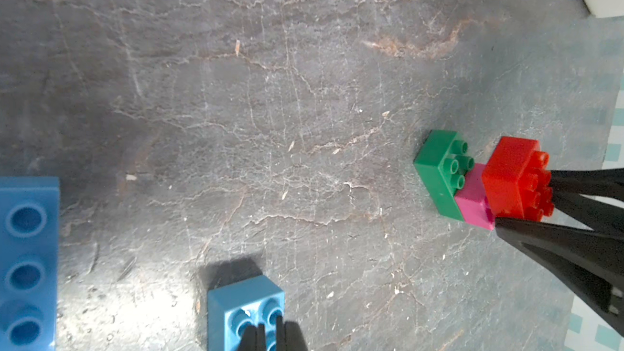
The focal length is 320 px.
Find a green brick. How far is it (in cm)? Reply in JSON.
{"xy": [445, 164], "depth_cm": 21.8}
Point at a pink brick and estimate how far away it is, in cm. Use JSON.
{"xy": [470, 197], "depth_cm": 22.2}
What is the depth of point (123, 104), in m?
0.121
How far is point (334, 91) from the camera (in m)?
0.179
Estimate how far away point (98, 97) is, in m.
0.116
